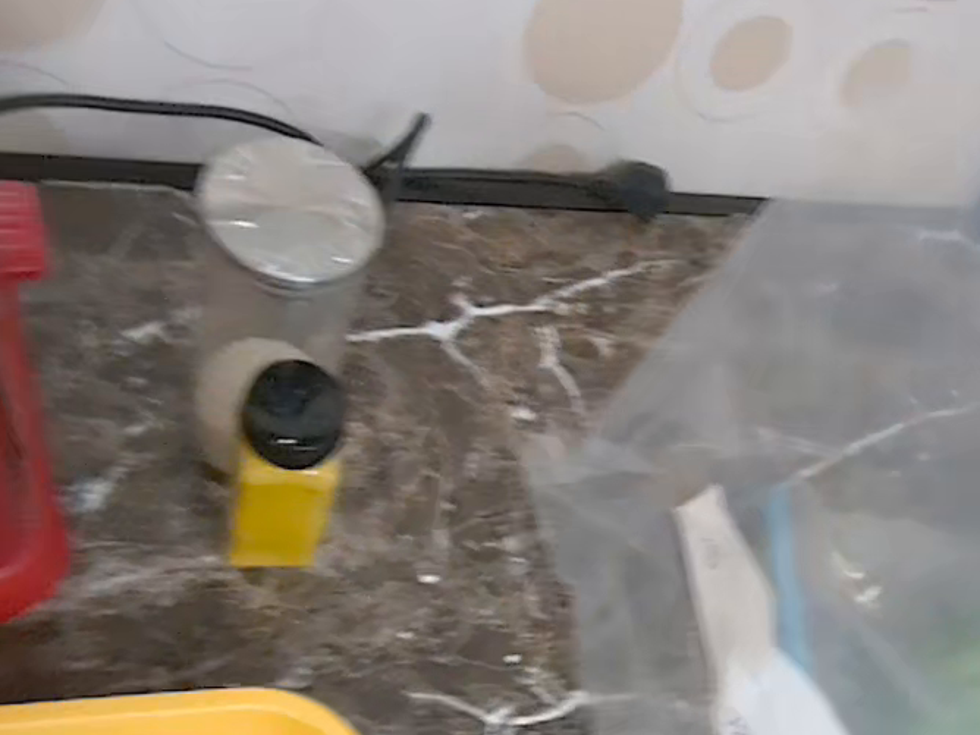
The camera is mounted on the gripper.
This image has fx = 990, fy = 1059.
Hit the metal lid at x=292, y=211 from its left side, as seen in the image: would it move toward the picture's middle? yes
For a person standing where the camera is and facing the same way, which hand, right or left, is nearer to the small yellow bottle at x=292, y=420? left
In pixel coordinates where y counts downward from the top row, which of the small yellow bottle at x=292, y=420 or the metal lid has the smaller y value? the metal lid
